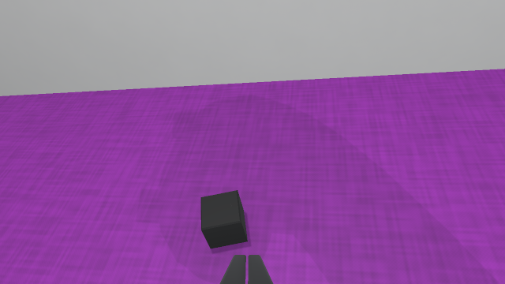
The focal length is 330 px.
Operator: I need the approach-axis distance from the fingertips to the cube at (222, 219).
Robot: 2.8 in.
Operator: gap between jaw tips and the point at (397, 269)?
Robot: 4.5 in.
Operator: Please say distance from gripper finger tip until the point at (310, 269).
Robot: 3.3 in.
